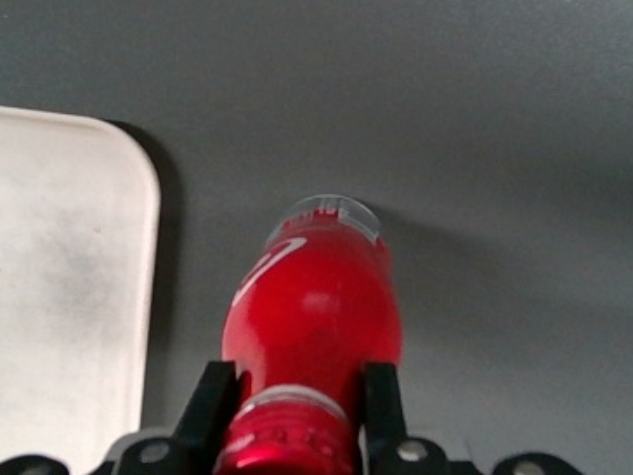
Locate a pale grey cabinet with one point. can't see any pale grey cabinet
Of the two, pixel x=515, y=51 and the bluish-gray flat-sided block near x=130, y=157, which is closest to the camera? not in frame
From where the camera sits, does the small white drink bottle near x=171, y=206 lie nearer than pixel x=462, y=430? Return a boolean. not in frame
